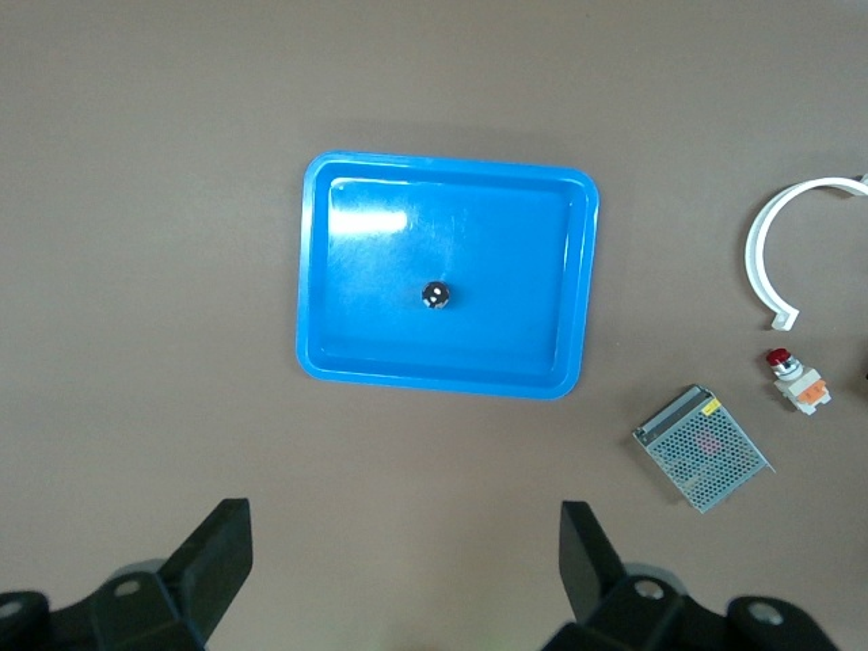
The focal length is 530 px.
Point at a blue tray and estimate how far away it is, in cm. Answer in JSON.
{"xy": [448, 168], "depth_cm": 58.7}
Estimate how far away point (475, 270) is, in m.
0.63
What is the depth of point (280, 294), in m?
0.64
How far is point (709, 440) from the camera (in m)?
0.61
